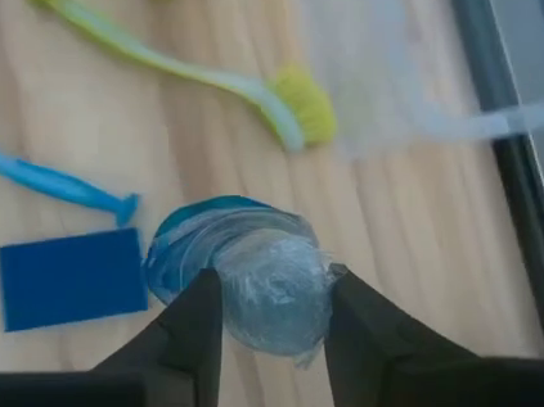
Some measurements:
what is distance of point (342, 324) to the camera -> Roughly 8.1 centimetres.
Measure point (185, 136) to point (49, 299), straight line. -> Straight line: 16.2 centimetres.
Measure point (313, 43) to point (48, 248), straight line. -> They're about 27.3 centimetres apart.
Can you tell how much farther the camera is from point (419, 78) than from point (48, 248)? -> 9.1 centimetres.
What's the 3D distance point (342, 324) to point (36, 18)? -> Roughly 35.7 centimetres.
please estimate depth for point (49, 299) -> Approximately 28.7 centimetres.
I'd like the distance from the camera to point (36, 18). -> Its depth is about 31.9 centimetres.
